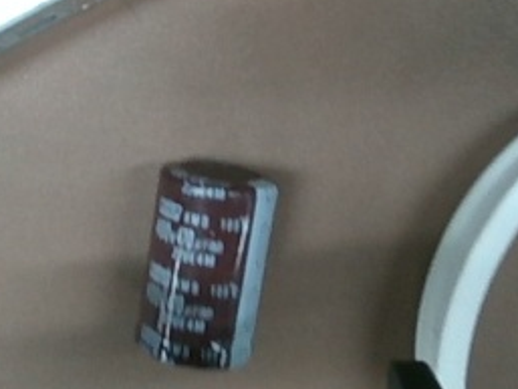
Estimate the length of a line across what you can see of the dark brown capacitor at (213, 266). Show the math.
Physical size ≈ 2.9 cm
Endpoints: (147, 257), (264, 274)
Size in pixels = sqrt((264 - 147)^2 + (274 - 257)^2) = 118 px
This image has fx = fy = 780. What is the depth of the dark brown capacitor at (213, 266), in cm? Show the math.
Depth = focal length * physical size / size in pixels = 780 * 2.9 / 118 = 19.2 cm
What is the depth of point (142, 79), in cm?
21.0
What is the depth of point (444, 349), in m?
0.188
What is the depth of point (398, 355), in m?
0.215
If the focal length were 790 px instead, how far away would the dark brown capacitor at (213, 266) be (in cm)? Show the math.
Depth = focal length * physical size / size in pixels = 790 * 2.9 / 118 = 19.4 cm
